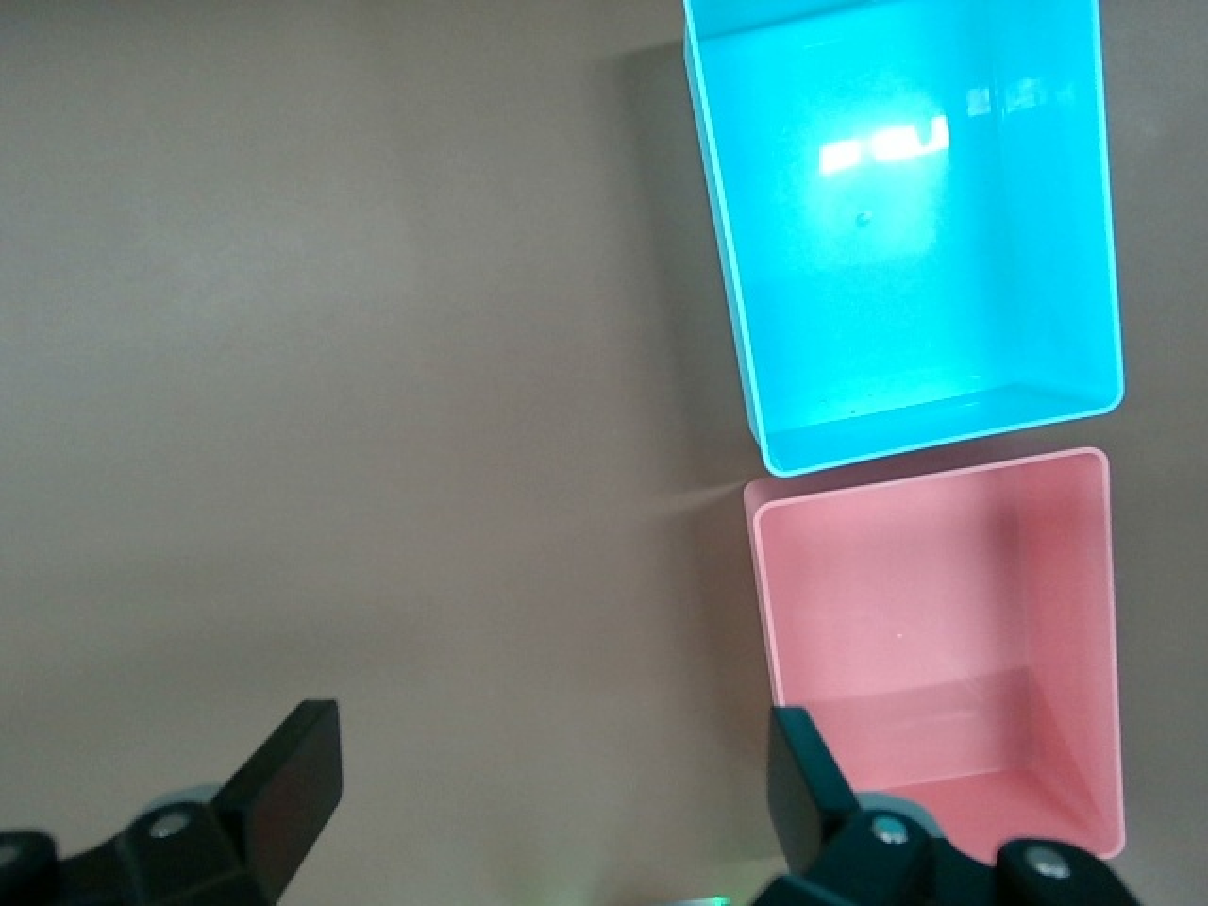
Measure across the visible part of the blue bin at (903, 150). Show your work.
Physical size ≈ 23.3 cm
Edge pixels: (718, 239), (1111, 211)
Size in pixels = √((1111 − 718)² + (239 − 211)²) = 394 px
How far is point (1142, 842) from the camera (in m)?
0.638
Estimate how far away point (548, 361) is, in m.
0.567
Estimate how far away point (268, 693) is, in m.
0.623
